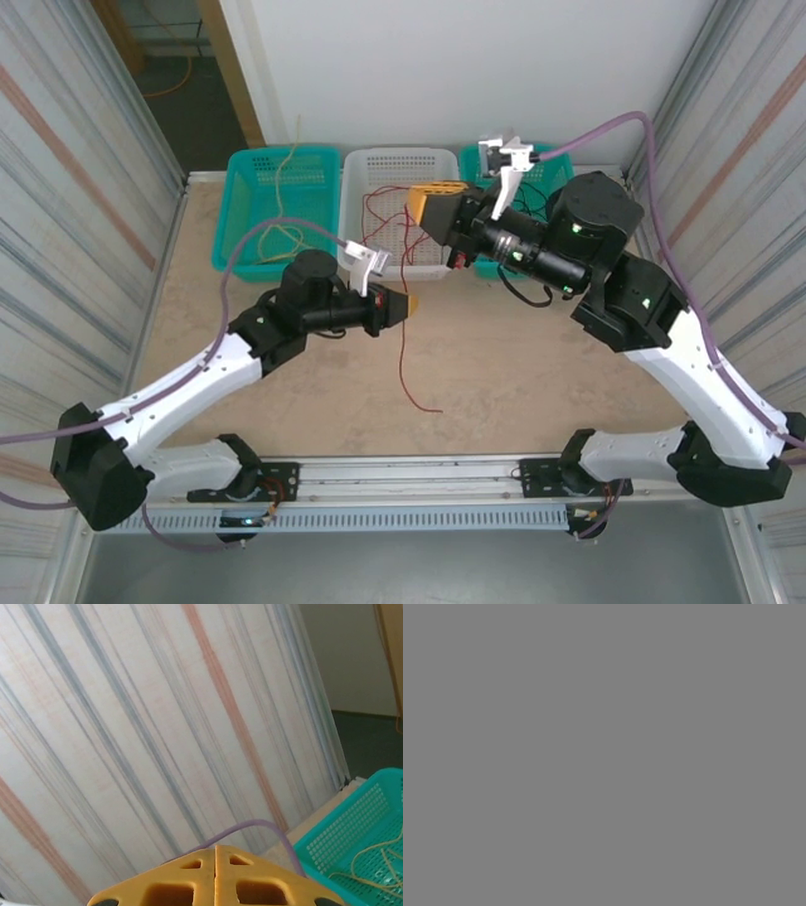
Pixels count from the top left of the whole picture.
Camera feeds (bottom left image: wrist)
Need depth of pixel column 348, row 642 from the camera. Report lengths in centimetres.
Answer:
From the lens, pixel column 348, row 642 is about 243.9 centimetres away.
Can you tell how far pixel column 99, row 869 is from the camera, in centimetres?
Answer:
The estimated depth of pixel column 99, row 869 from the camera is 74.1 centimetres.
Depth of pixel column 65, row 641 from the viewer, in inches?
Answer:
From the lens, pixel column 65, row 641 is about 24.4 inches away.
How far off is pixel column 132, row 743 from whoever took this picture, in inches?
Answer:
The range from the camera to pixel column 132, row 743 is 28.1 inches.
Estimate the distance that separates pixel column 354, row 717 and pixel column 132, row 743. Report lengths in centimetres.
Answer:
distance from pixel column 354, row 717 to pixel column 132, row 743 is roughly 272.9 centimetres
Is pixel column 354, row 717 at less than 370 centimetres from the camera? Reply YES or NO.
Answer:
YES
